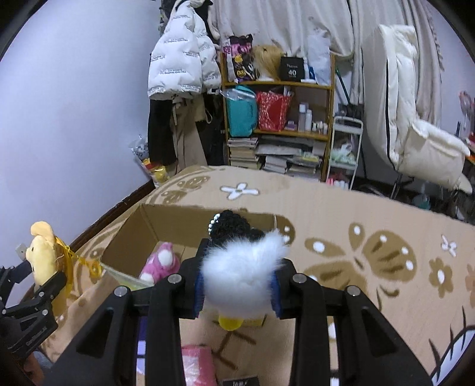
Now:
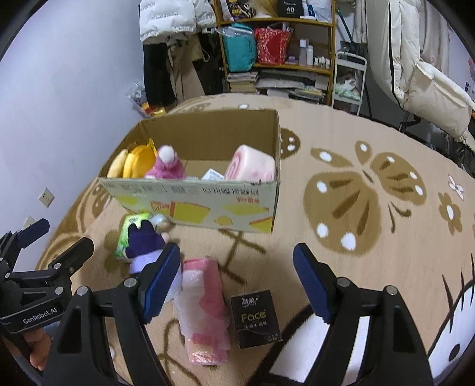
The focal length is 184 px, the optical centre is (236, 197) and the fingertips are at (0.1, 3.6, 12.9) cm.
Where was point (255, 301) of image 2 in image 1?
[244, 384]
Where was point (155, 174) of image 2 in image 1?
[152, 273]
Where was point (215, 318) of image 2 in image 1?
out of view
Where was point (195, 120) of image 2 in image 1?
[195, 215]
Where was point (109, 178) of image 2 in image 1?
[110, 266]
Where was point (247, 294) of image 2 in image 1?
[238, 379]
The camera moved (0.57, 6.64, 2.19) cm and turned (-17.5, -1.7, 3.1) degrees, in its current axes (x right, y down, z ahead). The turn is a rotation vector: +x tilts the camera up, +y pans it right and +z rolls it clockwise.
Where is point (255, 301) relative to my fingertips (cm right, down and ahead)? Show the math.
Same point in image 1: (244, 384)
Lens distortion: too large to triangulate
Depth by eye ≈ 17.6 cm
Right of the camera ≈ 2.1 cm
Down from the camera ≈ 11.4 cm
From the fingertips = (right, down, depth) - fingertips = (2.1, 11.4, 17.6) - (0.1, 3.6, 12.9) = (2.0, 7.8, 4.7) cm
Is that point where the fingertips would close? no
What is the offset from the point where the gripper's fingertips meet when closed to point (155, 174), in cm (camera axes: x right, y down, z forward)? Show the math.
Same point in image 1: (152, 273)
Lens distortion: too large to triangulate
Depth by eye ≈ 21.8 cm
Right of the camera ≈ -10.5 cm
Down from the camera ≈ -2.9 cm
From the fingertips = (right, down, depth) - fingertips = (-10.5, -2.9, 21.8) - (0.1, 3.6, 12.9) = (-10.6, -6.5, 8.9) cm
Is that point where the fingertips would close? no
